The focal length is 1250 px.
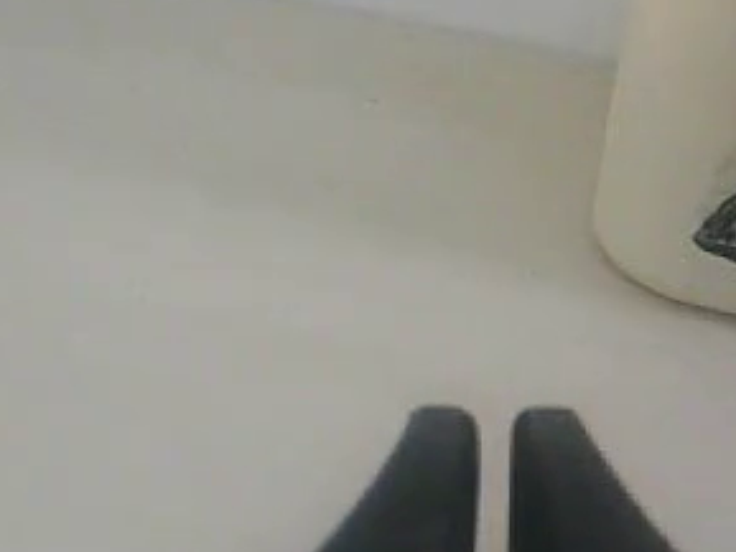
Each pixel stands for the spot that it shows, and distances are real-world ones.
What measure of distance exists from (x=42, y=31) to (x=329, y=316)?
0.26 metres

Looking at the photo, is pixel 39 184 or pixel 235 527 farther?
pixel 39 184

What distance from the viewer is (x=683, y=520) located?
38.8cm

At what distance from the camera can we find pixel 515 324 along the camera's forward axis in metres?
0.46

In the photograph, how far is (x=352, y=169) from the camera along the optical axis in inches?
21.40

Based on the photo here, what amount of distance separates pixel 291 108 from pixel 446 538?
0.50 meters

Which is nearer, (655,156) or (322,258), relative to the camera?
(655,156)

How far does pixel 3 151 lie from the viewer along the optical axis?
0.53m

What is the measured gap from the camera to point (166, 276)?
0.47 metres

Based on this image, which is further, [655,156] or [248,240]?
[248,240]

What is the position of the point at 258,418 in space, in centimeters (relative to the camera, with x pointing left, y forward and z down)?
(3.4, 40.9, 4.5)

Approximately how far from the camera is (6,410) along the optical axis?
403mm

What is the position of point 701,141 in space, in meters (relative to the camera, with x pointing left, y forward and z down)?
(-0.118, 0.434, -0.048)

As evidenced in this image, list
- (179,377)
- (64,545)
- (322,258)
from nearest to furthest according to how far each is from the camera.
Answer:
(64,545) < (179,377) < (322,258)

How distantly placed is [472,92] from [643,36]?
0.611 feet

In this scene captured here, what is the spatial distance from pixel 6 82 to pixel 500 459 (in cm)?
50.2

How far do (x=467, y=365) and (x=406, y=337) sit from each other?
0.03 metres

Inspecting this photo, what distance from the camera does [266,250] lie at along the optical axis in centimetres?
48.7

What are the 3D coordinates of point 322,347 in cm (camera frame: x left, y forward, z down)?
(1.6, 44.2, 2.5)

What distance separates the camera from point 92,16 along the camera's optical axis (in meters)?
0.64

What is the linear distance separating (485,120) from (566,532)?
515 mm

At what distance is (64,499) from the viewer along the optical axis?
1.230 ft

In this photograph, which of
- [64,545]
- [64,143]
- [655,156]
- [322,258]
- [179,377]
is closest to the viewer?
[64,545]
